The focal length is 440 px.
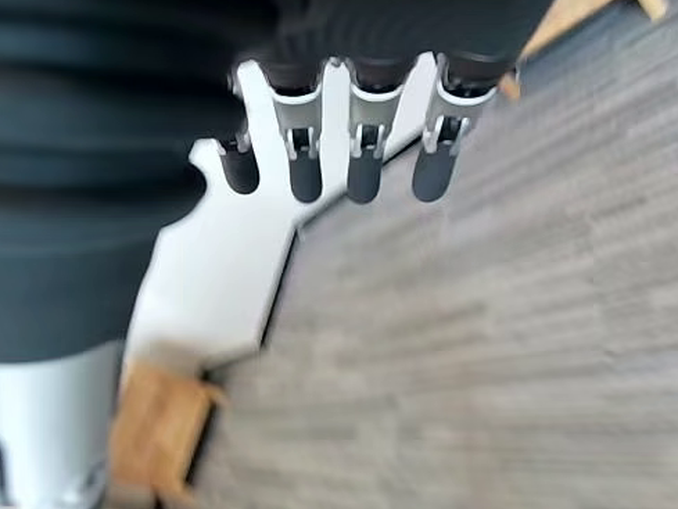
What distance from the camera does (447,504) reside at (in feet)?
2.20

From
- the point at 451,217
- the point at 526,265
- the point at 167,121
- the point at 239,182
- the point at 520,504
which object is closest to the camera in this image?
the point at 167,121

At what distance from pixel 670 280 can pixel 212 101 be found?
0.71 meters

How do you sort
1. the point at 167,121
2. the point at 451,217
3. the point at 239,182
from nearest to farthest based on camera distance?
the point at 167,121, the point at 239,182, the point at 451,217

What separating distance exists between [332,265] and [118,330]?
52.23 inches

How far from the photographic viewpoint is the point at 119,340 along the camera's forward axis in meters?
0.08

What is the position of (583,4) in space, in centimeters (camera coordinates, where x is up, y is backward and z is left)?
(47.1, -87.4, -45.8)

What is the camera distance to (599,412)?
584mm

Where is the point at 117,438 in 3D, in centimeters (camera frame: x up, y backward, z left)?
(-59.7, -136.7, 71.8)

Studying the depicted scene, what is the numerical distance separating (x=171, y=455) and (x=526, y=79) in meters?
1.53

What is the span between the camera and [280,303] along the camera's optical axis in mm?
1568

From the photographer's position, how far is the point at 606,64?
2.916 feet

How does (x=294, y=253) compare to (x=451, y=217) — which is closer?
(x=451, y=217)

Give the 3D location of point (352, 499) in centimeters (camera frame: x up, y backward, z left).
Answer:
(-45.9, -82.0, -2.5)

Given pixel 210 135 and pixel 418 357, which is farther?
pixel 418 357

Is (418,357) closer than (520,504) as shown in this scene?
No

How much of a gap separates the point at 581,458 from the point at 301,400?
0.71 m

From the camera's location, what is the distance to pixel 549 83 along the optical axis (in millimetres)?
999

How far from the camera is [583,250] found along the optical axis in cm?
72.8

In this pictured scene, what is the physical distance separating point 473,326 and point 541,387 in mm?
177

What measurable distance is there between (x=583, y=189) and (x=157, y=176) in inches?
33.75

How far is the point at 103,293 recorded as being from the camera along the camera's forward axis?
0.214 ft

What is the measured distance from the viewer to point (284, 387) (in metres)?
1.25
